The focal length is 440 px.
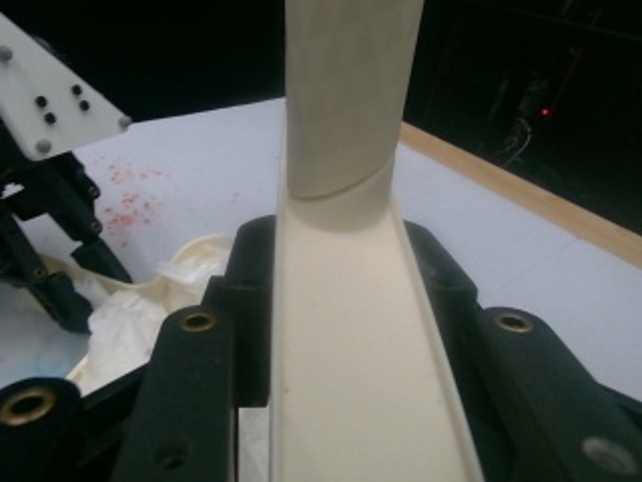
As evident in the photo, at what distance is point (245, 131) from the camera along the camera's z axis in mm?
484

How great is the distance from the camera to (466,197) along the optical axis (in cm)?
42.3

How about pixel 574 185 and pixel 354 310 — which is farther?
pixel 574 185

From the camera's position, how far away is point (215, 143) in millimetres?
452

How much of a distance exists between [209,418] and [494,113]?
5.859ft

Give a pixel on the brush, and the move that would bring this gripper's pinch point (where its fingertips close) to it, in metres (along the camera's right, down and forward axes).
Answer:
(350, 332), offset (0.003, 0.007, -0.036)

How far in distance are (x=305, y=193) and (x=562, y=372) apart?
5.9 centimetres

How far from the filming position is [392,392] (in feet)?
0.224

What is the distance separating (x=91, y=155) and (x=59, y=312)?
23.1 cm

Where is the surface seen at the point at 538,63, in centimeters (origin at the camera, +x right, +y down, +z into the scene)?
(77.3, -63.3, 159.6)

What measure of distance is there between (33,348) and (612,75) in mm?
1836

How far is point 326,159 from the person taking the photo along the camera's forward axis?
0.091 m

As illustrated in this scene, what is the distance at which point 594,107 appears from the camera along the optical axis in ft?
5.220

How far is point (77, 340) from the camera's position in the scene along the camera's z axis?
239 mm

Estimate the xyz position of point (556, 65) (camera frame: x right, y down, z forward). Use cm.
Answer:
(85.4, -63.9, 163.2)

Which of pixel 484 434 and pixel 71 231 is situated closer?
pixel 484 434

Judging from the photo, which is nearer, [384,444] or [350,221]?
[384,444]

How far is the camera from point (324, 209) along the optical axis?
97 millimetres
